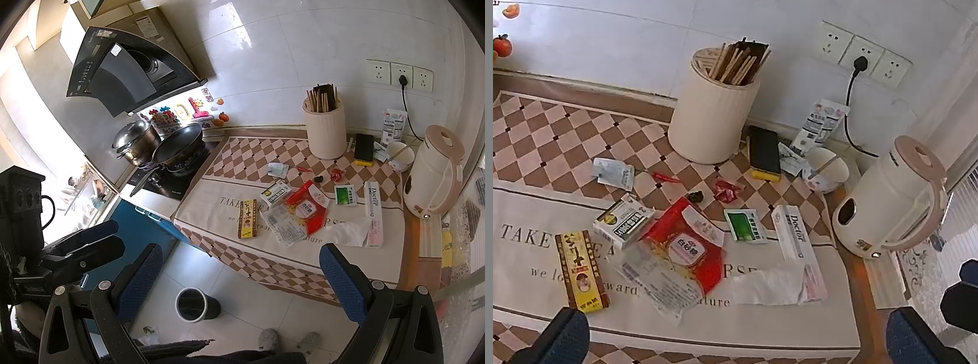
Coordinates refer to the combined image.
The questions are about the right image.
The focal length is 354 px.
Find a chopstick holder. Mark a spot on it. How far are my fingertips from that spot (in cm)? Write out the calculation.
Where the fingertips would meet: pixel (734, 291), depth ≈ 13.1 cm
Chopstick holder: pixel (714, 112), depth ≈ 65.5 cm
Forward = object depth - fingertip depth = 65.5 - 13.1 = 52.4 cm
Right of the fingertips ≈ -3.9 cm
Down from the fingertips ≈ -19.9 cm
Total distance = √(forward² + right² + down²) = √(52.4² + (-3.9)² + (-19.9)²) = 56.2 cm
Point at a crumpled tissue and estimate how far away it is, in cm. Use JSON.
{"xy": [775, 285], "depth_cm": 59.7}
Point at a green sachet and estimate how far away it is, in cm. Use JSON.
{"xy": [745, 226], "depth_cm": 67.9}
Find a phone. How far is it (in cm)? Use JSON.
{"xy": [763, 152], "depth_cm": 80.6}
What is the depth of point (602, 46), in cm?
67.8
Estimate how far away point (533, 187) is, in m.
0.562
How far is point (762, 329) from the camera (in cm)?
54.8
